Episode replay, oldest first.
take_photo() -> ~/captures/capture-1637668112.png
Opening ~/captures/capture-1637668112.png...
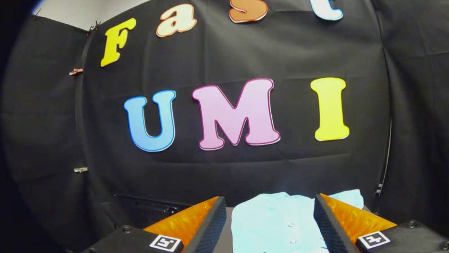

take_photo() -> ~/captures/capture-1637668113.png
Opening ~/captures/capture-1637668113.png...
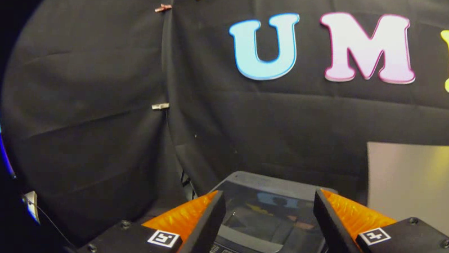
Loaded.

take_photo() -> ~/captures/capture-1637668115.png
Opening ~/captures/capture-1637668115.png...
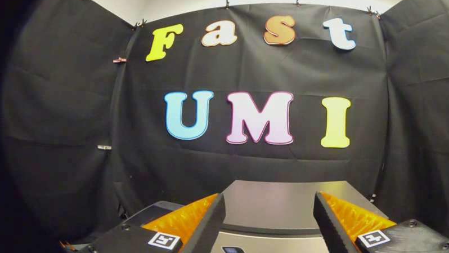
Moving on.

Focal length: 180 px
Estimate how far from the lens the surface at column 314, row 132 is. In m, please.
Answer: 0.865
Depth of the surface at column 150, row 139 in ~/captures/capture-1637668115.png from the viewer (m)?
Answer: 1.146
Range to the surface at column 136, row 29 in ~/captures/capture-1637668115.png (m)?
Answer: 1.336
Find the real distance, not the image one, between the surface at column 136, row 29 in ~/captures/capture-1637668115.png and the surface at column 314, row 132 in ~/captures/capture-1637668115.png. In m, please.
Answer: 1.754
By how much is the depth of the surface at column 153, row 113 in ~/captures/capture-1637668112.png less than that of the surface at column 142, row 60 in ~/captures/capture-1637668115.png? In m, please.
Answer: 0.377
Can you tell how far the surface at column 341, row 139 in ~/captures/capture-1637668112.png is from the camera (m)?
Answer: 0.676
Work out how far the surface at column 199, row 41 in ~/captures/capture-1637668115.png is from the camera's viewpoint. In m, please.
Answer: 1.107
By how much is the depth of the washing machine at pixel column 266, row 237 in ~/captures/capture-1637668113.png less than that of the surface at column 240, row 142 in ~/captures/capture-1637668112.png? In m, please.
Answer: 0.427
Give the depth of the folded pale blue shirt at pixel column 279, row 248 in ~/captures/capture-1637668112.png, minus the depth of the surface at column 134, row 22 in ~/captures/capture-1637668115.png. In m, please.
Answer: -1.188
